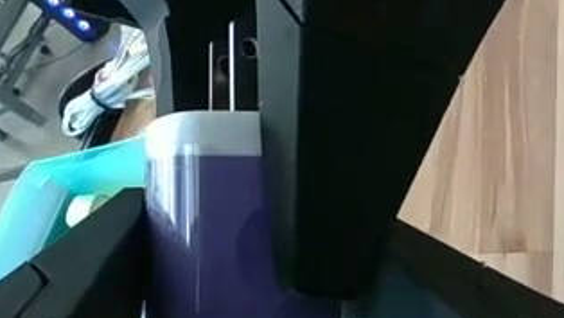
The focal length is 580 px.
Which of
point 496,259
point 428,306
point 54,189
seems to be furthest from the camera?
point 54,189

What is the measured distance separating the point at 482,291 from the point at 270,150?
0.103ft

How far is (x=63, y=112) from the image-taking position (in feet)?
1.854

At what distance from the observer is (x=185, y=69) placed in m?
0.117

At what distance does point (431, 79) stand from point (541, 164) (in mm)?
213

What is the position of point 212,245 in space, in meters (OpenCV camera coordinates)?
(-0.010, 0.012, 0.085)

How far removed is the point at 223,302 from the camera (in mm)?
85

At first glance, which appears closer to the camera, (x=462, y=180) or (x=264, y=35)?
(x=264, y=35)

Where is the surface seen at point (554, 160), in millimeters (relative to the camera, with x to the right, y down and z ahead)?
(114, 0, 268)

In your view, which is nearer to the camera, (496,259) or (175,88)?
(175,88)

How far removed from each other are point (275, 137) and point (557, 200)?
21.0 cm

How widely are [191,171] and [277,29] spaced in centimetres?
2.4

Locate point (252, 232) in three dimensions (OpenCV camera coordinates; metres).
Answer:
(-0.005, 0.011, 0.086)

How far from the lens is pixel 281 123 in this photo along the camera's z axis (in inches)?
3.13

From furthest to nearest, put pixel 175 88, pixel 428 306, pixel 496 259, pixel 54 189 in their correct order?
pixel 54 189, pixel 496 259, pixel 175 88, pixel 428 306

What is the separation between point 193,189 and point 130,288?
17 mm

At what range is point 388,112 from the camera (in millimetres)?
78

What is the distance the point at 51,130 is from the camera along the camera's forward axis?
300.5 centimetres

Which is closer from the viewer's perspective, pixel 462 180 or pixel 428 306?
pixel 428 306

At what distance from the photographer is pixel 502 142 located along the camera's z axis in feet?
0.949

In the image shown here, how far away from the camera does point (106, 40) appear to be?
3.161 metres

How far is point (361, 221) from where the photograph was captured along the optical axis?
0.082 metres

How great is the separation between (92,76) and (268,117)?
52.9 cm
